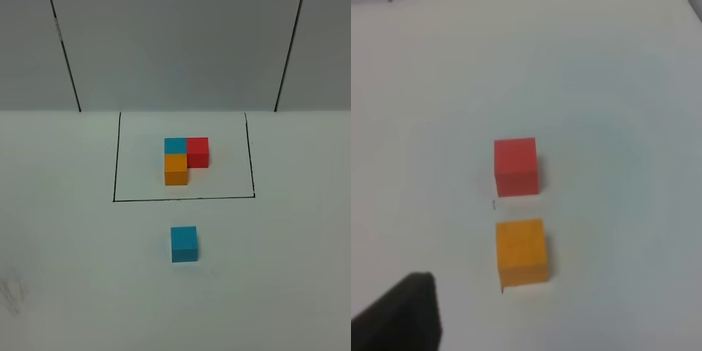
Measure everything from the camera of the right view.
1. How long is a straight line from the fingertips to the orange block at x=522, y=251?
23.4 cm
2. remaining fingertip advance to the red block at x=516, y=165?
27.4 cm
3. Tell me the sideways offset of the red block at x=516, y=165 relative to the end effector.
4.9 cm left
